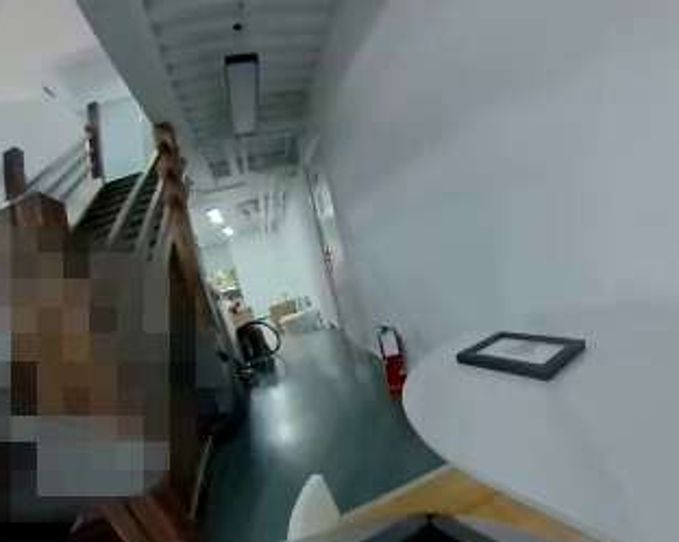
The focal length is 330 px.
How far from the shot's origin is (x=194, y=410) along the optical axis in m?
2.012

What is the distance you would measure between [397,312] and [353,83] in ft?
4.725

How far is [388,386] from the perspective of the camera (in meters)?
2.099

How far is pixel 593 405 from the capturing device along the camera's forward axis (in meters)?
0.240

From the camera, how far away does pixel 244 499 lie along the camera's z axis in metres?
1.395

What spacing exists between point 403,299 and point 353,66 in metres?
1.442

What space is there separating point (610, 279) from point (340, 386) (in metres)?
2.248

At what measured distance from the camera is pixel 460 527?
72 mm

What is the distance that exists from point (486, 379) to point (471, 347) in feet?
0.336

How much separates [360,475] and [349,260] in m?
1.889

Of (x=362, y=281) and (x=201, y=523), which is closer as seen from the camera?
(x=201, y=523)

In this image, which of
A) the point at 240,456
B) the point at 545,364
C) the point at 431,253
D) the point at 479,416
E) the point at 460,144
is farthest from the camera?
the point at 240,456

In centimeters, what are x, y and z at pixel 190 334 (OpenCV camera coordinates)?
(-102.6, 38.9, 225.7)

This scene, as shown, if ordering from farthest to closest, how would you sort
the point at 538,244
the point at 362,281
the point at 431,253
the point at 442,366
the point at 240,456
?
1. the point at 362,281
2. the point at 240,456
3. the point at 431,253
4. the point at 538,244
5. the point at 442,366

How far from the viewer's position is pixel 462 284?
123.5 cm

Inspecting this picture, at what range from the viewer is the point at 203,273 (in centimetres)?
292.4

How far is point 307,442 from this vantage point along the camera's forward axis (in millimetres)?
1801

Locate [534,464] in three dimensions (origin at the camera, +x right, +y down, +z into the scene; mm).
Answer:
(149, 150, 197)

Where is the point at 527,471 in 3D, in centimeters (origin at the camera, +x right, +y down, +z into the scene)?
(14.1, 15.3, 19.3)

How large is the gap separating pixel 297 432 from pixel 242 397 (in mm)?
834

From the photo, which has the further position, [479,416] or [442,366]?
[442,366]

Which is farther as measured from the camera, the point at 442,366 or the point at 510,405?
the point at 442,366

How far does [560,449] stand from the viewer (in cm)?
20.2
